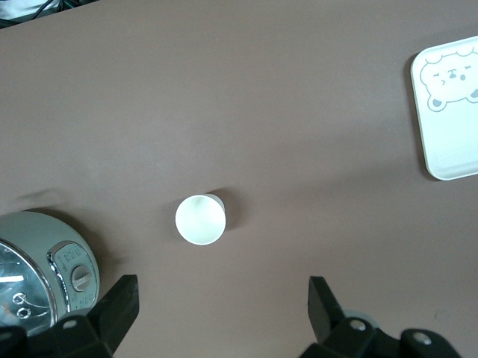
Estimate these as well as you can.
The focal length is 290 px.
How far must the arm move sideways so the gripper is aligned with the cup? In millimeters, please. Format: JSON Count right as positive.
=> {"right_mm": -52}
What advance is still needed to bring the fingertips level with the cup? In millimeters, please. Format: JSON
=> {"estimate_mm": 290}
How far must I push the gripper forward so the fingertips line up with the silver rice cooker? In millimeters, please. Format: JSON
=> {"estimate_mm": 245}
